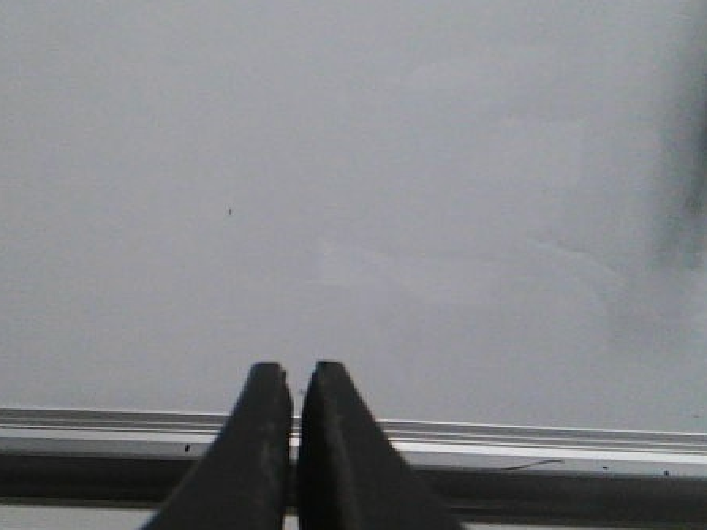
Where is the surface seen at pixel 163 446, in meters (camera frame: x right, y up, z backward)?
(-0.075, -0.072, -0.313)

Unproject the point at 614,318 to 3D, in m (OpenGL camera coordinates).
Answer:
(0.098, -0.020, -0.307)

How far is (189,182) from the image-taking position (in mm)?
273

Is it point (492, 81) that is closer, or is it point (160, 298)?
point (492, 81)

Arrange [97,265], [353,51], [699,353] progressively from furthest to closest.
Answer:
[699,353] → [97,265] → [353,51]

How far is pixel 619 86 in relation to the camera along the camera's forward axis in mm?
271

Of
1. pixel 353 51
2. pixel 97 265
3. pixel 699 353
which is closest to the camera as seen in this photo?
pixel 353 51

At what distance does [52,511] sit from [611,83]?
0.912 feet

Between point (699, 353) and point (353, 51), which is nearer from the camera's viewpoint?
point (353, 51)

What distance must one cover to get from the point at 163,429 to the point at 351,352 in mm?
82

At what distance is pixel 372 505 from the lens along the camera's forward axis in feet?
0.259

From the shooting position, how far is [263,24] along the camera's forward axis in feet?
0.831

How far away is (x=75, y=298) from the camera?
28.8 cm

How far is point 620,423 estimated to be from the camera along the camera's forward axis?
32.7 centimetres

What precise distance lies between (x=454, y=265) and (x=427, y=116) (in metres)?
0.058

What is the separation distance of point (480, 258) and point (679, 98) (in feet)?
0.286

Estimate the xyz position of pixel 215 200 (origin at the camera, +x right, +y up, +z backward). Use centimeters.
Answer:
(-4.9, 2.3, -27.6)

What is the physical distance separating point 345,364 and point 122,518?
0.389 feet

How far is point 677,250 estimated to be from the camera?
29.7 cm

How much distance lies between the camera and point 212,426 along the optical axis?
314mm

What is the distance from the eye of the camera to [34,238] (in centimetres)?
27.7

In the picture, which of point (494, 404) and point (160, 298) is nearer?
point (160, 298)

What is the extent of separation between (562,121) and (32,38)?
0.600ft
